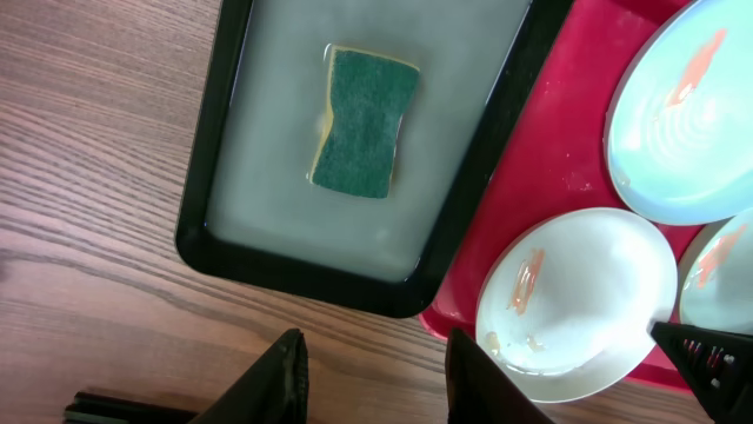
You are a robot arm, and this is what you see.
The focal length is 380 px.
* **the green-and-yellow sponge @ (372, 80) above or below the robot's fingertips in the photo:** above
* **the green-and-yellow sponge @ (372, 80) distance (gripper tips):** 17.8 centimeters
